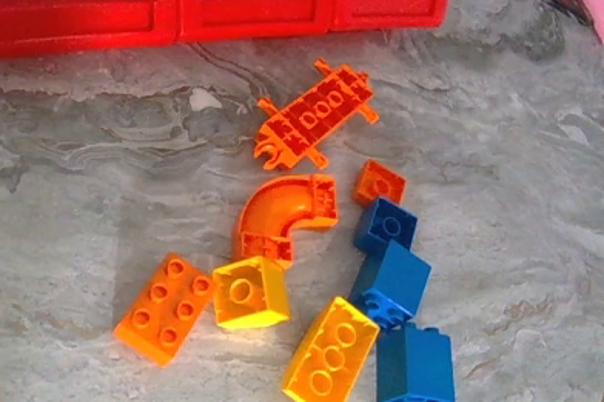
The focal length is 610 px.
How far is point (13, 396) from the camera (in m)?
0.27
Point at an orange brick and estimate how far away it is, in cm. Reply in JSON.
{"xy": [168, 307], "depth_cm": 30.5}
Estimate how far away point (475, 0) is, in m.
0.60
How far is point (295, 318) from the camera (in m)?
0.35
